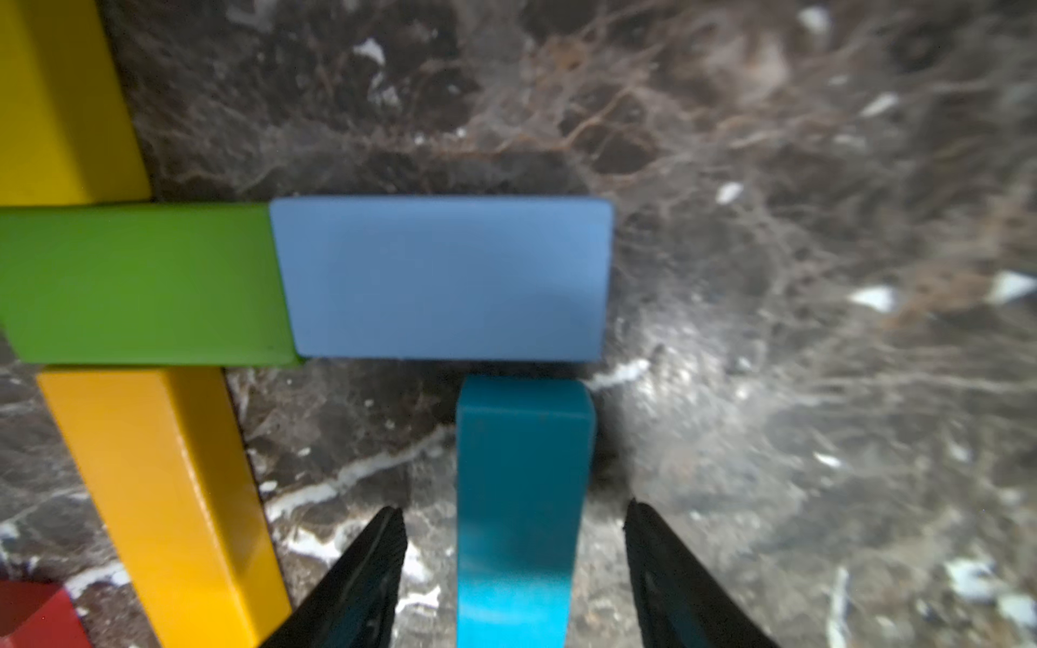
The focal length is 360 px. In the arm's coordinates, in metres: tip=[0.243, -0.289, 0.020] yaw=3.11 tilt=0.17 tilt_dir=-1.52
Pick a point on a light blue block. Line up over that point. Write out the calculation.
Light blue block: at (525, 477)
Going straight down, the gripper lands at: (510, 520)
Error right in the picture ≈ 0.003 m
Error up in the picture ≈ 0.022 m
Picture right, in the arm's axes = (cos(yaw), sin(yaw)) = (cos(3.11), sin(3.11)) = (-1.000, 0.032)
Picture up, in the arm's axes = (-sin(yaw), cos(yaw)) = (-0.032, -1.000)
Move = error right * picture right + error up * picture up = 0.003 * (-1.000, 0.032) + 0.022 * (-0.032, -1.000) = (-0.004, -0.022) m
Target = tip + move = (0.243, -0.289) + (-0.004, -0.022) = (0.239, -0.311) m
Length of the move = sqrt((-0.004)^2 + (-0.022)^2) = 0.022 m
Lined up already (within 0.02 m)? 0.022 >= 0.02, so no
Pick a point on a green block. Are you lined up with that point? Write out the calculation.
Green block: at (141, 283)
Going straight down, the gripper lands at: (510, 520)
Error right in the picture ≈ -0.070 m
Error up in the picture ≈ 0.061 m
Picture right, in the arm's axes = (cos(yaw), sin(yaw)) = (cos(3.11), sin(3.11)) = (-1.000, 0.032)
Picture up, in the arm's axes = (-sin(yaw), cos(yaw)) = (-0.032, -1.000)
Move = error right * picture right + error up * picture up = -0.070 * (-1.000, 0.032) + 0.061 * (-0.032, -1.000) = (0.068, -0.063) m
Target = tip + move = (0.243, -0.289) + (0.068, -0.063) = (0.311, -0.352) m
Length of the move = sqrt(0.068^2 + (-0.063)^2) = 0.093 m
Lined up (within 0.02 m)? 0.093 >= 0.02, so no
